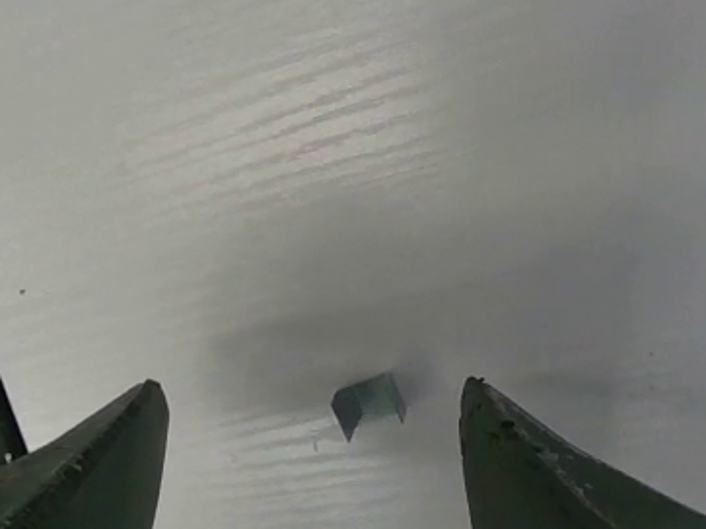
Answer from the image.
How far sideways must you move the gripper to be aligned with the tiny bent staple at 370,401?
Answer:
right by 12 millimeters
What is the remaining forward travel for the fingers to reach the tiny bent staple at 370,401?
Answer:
7 millimeters
